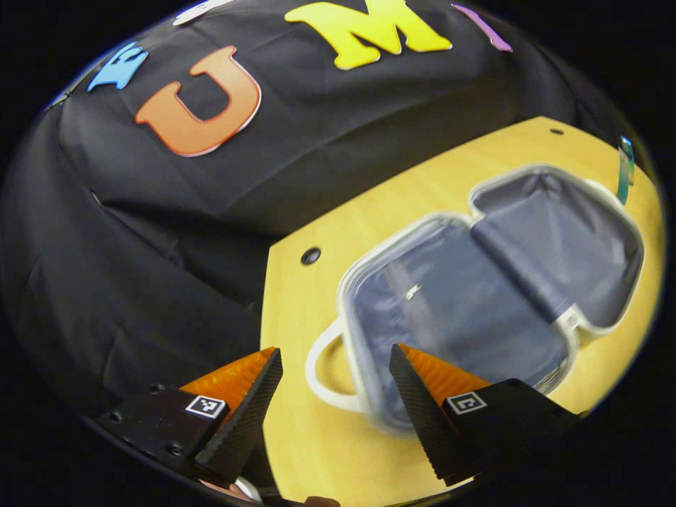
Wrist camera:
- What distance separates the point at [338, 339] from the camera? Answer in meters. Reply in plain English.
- Looking through the camera, the point at [338, 339] is about 0.276 m away.
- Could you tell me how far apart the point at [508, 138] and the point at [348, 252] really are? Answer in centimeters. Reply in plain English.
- The straight-line distance between the point at [508, 138] and the point at [348, 252] is 58.4 cm.
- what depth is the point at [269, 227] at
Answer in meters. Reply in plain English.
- From the viewpoint of this photo, the point at [269, 227] is 0.534 m away.
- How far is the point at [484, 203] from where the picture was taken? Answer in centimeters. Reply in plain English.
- The range from the camera to the point at [484, 203] is 28.3 cm.
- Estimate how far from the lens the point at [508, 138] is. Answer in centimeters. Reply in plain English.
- The camera sees the point at [508, 138] at a depth of 40.4 cm.
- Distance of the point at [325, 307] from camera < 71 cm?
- Yes.
